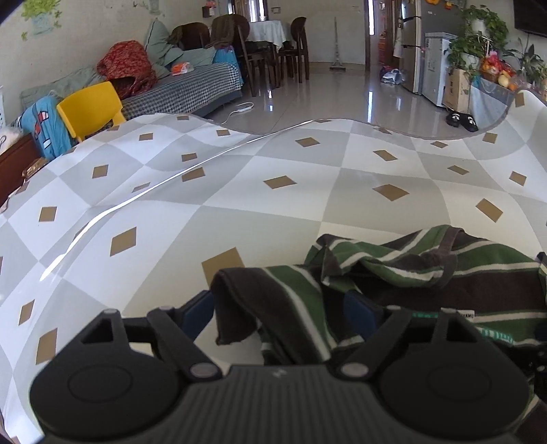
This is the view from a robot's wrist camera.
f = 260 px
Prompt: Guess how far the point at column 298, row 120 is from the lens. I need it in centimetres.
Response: Estimated at 151.8 centimeters.

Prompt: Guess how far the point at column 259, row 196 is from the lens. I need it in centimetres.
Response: Estimated at 36.3 centimeters.

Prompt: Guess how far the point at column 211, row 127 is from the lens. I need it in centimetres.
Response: Estimated at 79.4 centimeters.

